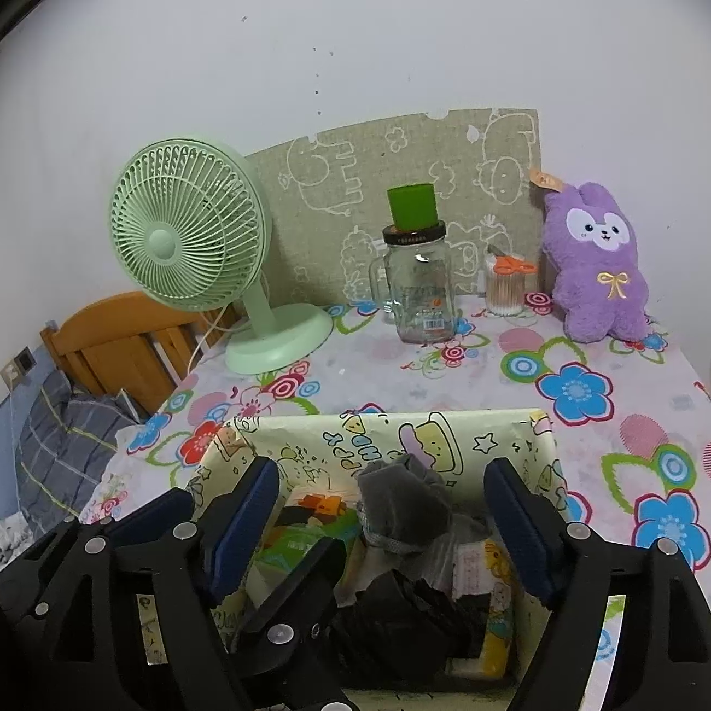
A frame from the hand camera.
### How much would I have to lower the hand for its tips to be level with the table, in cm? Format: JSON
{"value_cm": 11.9}

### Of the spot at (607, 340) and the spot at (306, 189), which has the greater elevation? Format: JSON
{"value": "spot at (306, 189)"}

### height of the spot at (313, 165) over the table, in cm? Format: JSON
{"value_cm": 23.5}

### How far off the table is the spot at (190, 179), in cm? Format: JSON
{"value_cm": 26.0}

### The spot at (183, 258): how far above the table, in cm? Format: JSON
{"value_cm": 18.4}

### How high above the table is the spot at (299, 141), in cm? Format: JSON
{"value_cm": 27.9}

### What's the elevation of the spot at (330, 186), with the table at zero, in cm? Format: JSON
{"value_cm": 19.7}

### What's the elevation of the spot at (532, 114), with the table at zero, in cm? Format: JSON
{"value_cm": 27.4}

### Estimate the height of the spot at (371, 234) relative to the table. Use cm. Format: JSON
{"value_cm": 11.0}

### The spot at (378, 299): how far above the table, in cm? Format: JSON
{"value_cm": 0.0}

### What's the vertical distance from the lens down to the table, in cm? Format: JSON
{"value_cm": 22.4}

